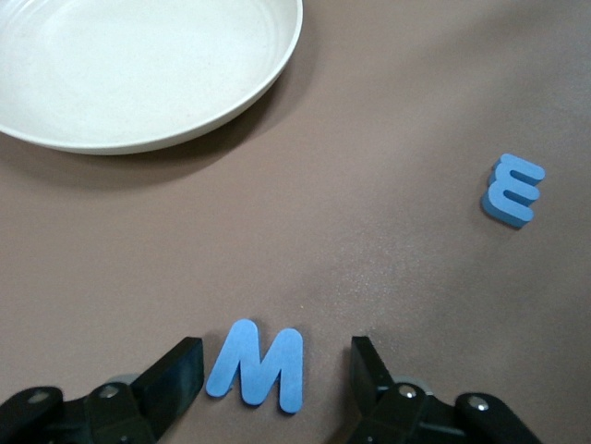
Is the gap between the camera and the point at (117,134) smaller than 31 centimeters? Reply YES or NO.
YES
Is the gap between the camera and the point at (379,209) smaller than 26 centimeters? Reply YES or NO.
YES
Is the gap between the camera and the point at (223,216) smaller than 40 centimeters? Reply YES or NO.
YES
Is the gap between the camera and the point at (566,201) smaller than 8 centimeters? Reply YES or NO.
NO
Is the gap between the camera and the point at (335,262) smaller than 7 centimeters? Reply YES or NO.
NO
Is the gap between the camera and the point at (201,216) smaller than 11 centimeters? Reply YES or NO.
NO
